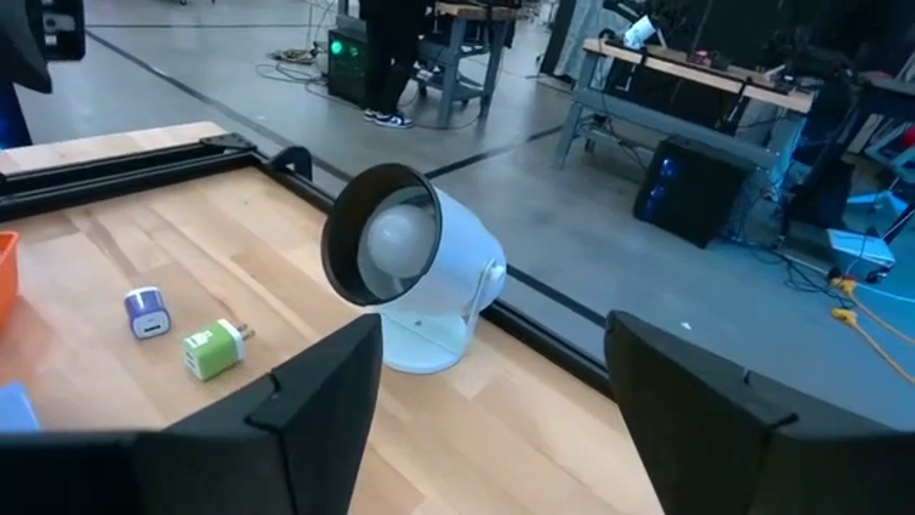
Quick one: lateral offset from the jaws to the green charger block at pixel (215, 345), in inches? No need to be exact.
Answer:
8 inches left
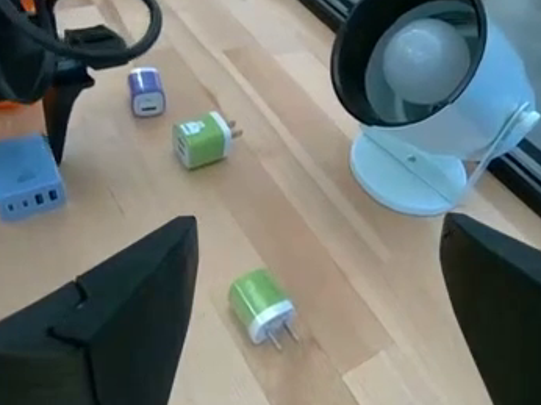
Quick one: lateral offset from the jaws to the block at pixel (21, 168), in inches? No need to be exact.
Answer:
8 inches left
